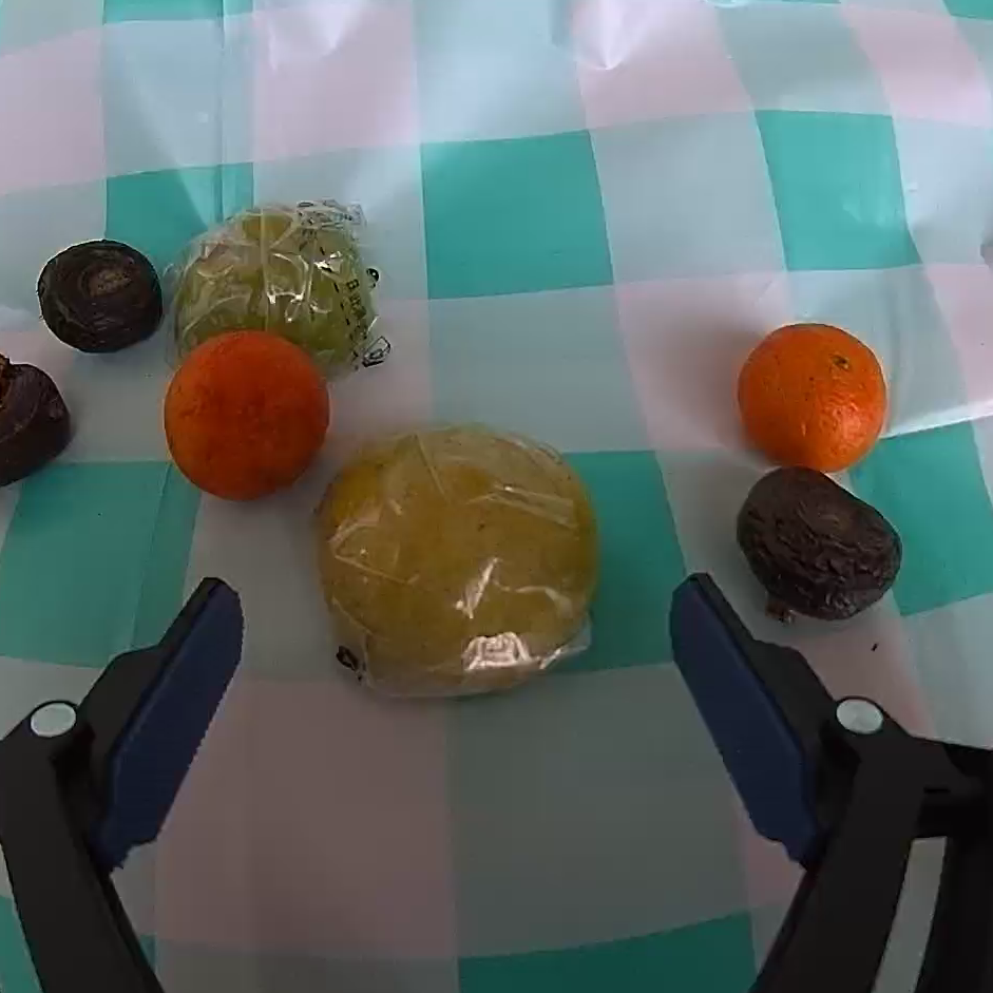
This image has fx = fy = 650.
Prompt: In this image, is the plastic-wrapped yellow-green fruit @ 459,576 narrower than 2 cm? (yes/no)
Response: no

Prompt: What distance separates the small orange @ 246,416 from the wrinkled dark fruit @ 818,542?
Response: Roughly 12.4 cm in a straight line.

